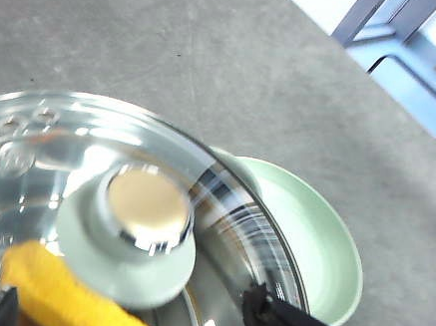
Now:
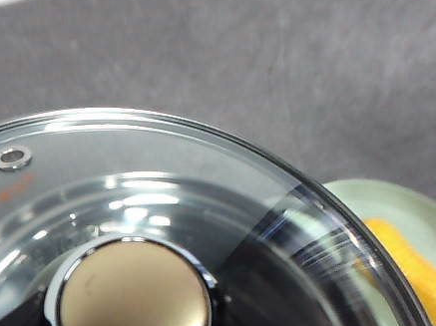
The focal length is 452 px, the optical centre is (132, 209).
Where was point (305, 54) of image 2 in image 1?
[209, 47]
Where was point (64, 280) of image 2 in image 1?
moved
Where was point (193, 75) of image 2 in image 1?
[111, 43]
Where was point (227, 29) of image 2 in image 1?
[143, 9]
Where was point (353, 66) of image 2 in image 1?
[247, 65]
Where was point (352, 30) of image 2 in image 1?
[247, 35]
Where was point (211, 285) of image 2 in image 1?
moved
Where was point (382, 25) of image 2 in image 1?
[270, 36]
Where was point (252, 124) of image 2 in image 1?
[163, 98]
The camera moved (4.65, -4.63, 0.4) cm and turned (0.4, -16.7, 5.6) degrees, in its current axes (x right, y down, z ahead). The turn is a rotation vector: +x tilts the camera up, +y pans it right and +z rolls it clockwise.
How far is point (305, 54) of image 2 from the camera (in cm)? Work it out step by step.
In image 1: (209, 47)
Lens distortion: small
With the camera's turn undone = (209, 47) rotated by (-0.4, 16.7, -5.6) degrees = (337, 21)
Disparity in y = 21 - 54 = -33 px
Pixels from centre = 21 - 209 = -188 px
Depth = (focal length * move down - pixels from centre * move ahead) / disparity = (452 * (-4.63) - (-188) * 0.4) / (-33) = (-2092.76 - (-75.2)) / (-33) = -2017.56 / (-33) = 61.1 cm
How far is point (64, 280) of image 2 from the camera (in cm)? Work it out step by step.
In image 1: it moved, so can't triangulate
Estimated depth ~ 10.8 cm
